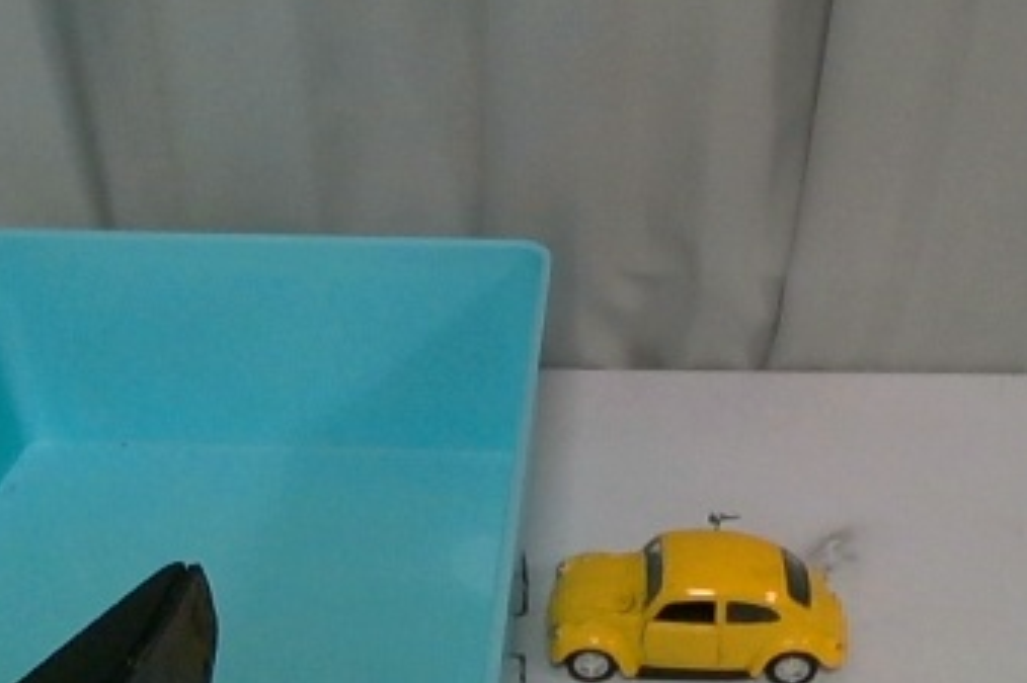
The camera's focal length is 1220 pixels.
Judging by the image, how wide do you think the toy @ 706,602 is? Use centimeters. 4.9
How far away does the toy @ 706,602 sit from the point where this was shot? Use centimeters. 41.1
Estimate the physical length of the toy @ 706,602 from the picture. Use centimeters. 10.2
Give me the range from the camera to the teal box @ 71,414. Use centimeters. 52.9
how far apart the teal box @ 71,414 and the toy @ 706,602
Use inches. 11.6
